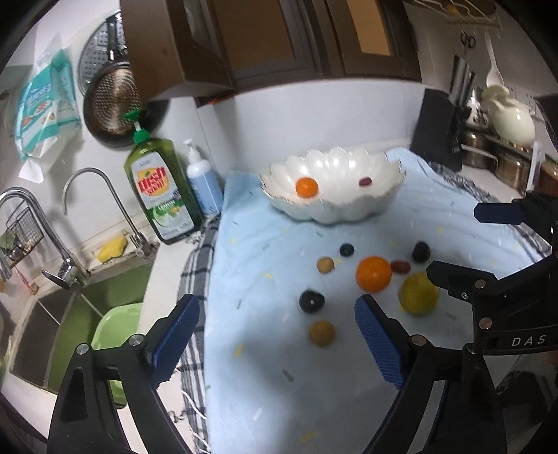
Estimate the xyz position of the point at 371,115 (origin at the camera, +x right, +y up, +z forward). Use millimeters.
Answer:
(271, 347, 494)

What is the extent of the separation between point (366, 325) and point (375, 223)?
28.3cm

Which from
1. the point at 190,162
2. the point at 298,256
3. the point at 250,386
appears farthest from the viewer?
the point at 190,162

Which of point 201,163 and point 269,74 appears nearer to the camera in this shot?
point 201,163

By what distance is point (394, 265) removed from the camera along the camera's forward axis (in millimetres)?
250

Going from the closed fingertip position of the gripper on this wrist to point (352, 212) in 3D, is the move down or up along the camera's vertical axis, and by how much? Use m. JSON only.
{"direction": "up", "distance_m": 0.073}

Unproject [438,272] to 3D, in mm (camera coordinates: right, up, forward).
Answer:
(106, -23, 110)

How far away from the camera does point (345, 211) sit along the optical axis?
0.306 metres

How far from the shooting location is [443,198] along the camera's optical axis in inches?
13.77

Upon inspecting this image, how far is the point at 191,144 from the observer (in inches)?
15.58

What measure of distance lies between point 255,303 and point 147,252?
1.125ft

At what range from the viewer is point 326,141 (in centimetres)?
51.8

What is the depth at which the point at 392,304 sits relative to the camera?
216 millimetres

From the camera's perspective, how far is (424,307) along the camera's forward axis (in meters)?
0.179

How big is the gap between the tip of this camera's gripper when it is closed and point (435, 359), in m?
0.098

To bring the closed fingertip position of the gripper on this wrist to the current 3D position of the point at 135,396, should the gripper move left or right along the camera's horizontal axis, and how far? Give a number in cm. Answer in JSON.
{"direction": "left", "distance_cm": 4.2}

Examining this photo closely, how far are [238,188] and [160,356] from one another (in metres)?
0.463

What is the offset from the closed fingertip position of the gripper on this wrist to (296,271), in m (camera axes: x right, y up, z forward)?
(0.029, -0.012, 0.163)

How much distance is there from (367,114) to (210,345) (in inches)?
25.05

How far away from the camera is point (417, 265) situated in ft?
0.810

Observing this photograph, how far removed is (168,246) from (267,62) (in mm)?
584

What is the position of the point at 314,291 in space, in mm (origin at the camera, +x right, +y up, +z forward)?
(44, -62, 242)

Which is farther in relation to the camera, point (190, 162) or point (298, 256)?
point (190, 162)

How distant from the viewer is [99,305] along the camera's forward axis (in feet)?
1.523

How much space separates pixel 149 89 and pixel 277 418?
34.6 cm

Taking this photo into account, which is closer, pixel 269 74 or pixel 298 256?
pixel 298 256

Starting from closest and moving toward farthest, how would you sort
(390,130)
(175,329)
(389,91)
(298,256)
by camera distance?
(175,329)
(298,256)
(389,91)
(390,130)
